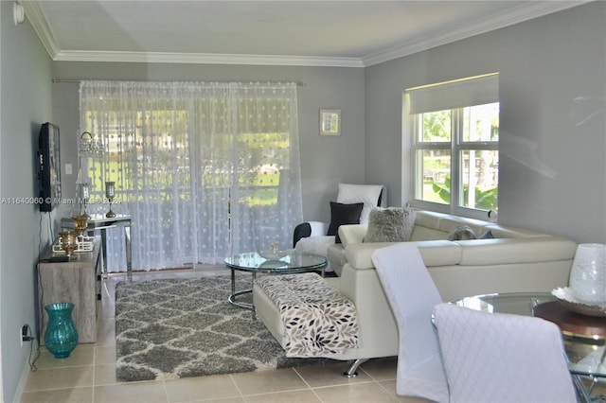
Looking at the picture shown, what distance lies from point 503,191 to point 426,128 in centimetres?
164

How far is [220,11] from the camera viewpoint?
191 inches

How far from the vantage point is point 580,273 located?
260cm

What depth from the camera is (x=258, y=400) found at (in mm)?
3529

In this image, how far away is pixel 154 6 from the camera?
463 centimetres

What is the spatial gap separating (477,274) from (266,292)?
54.0 inches

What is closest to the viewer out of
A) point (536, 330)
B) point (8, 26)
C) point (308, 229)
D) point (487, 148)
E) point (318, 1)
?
point (536, 330)

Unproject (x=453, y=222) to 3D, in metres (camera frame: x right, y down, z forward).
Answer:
(1.28, 0.18, 5.38)

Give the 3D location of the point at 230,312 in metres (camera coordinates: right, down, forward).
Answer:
(-0.60, 0.92, 5.25)

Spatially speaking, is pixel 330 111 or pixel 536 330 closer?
pixel 536 330

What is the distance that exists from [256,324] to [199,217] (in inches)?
103

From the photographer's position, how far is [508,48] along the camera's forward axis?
512 centimetres

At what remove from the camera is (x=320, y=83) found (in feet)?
25.0

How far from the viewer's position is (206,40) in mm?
6160

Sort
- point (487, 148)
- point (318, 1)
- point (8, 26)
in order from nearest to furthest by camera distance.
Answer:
point (8, 26)
point (318, 1)
point (487, 148)

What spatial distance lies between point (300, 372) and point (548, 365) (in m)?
2.31

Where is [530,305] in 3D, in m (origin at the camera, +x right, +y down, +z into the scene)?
(1.04, 0.47, 2.88)

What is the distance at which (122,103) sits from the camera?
6953mm

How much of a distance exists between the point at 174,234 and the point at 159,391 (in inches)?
144

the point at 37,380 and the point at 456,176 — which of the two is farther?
the point at 456,176

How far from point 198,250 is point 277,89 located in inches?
82.6

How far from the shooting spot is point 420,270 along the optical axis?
10.1ft

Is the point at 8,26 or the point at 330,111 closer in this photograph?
the point at 8,26
